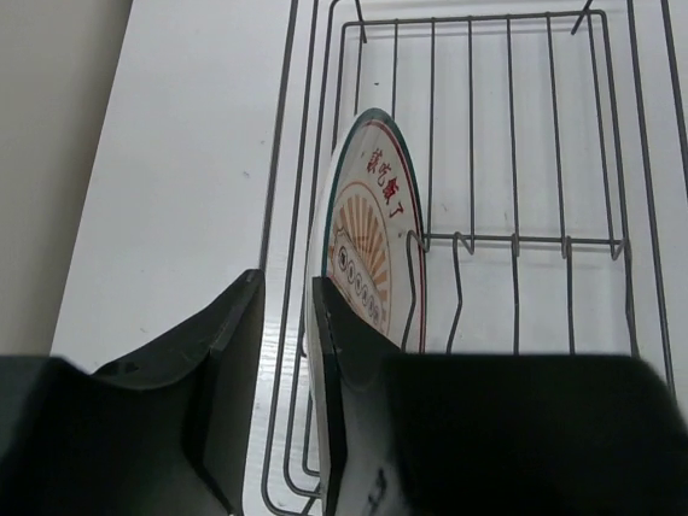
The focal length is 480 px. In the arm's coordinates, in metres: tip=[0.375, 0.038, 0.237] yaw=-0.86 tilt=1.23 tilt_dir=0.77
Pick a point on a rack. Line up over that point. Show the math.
Rack: pixel (622, 233)
Going straight down, the gripper lands at: (348, 350)
Offset right in the picture ≈ 0.204 m
Offset up in the picture ≈ 0.080 m
Picture right, in the arm's axes = (cos(yaw), sin(yaw)) = (cos(-0.86), sin(-0.86)) = (0.652, -0.758)
Picture up, in the arm's axes = (-sin(yaw), cos(yaw)) = (0.758, 0.652)
Move = offset right × picture right + offset up × picture up = 0.204 × (0.652, -0.758) + 0.080 × (0.758, 0.652) = (0.194, -0.102) m
New position = tip + move = (0.375, 0.038) + (0.194, -0.102) = (0.569, -0.064) m
Distance to move = √(0.194² + (-0.102)²) = 0.219 m
Lined up before the move (within 0.02 m)? 0.219 ≥ 0.02, so no
